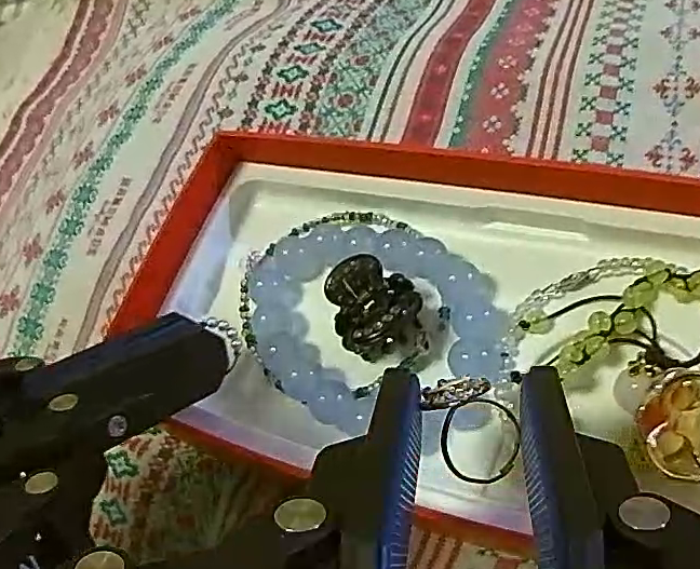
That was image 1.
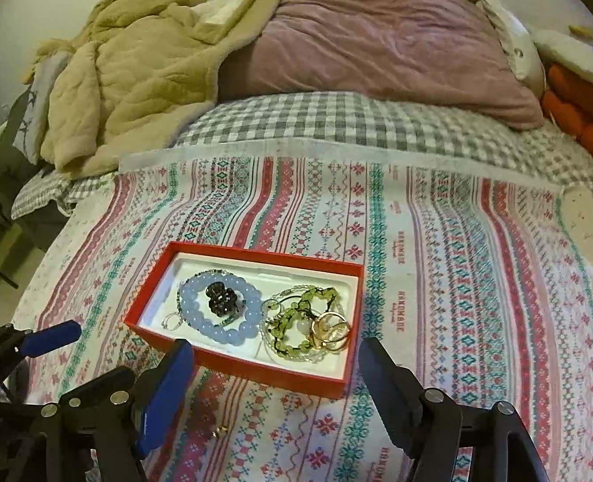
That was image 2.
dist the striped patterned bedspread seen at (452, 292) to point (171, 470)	29.8 centimeters
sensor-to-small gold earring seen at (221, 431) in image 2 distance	16.9 centimeters
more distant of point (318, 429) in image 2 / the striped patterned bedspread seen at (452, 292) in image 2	the striped patterned bedspread seen at (452, 292) in image 2
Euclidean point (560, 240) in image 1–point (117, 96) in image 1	27.0 centimeters
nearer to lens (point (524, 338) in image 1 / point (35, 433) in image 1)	point (35, 433) in image 1
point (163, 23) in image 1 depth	38.3 centimeters
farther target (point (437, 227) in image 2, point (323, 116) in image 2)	point (323, 116) in image 2
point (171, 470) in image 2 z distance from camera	14.2 centimeters
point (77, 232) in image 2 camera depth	39.3 centimeters
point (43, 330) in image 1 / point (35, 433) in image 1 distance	17.3 centimeters
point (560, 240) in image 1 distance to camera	17.0 centimeters
